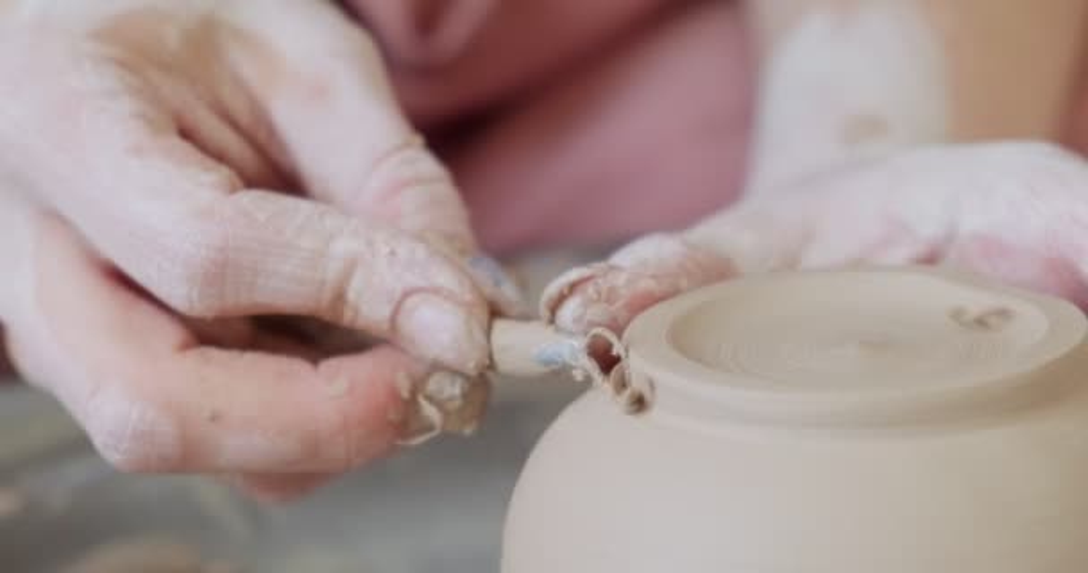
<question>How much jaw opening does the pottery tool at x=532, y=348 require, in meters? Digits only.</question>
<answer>0.010</answer>
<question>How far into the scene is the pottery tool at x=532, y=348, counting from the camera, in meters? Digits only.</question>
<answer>0.400</answer>
